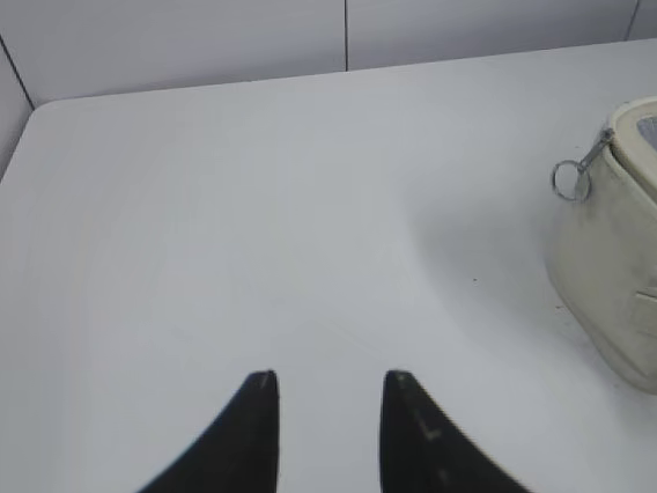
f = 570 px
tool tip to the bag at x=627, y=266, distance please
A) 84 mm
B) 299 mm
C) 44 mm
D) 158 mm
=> B
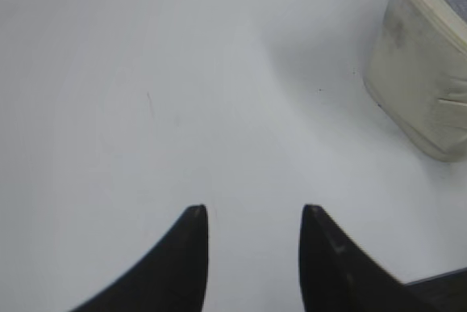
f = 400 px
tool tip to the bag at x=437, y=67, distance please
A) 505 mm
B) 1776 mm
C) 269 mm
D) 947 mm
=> C
